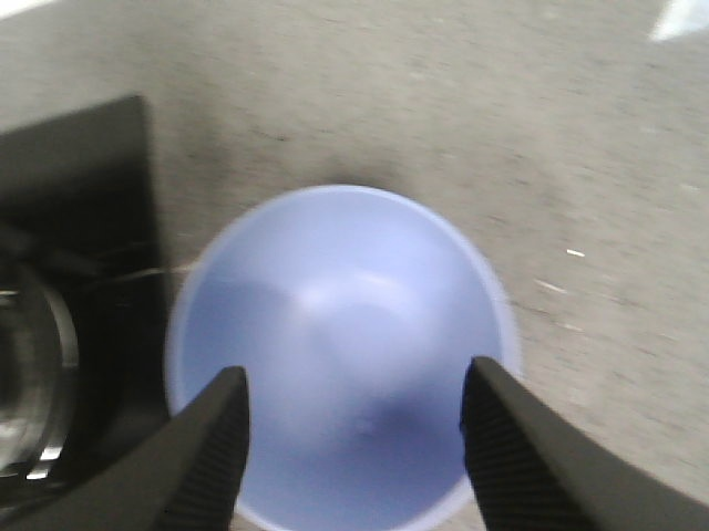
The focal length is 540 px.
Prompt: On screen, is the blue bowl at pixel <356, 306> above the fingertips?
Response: Yes.

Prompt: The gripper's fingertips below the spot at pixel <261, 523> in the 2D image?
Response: No.

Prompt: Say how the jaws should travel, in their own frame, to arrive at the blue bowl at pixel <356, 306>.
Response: Right: 0.1 cm; down: 6.5 cm; forward: 17.8 cm.

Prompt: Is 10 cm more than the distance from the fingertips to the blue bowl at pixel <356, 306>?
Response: No.

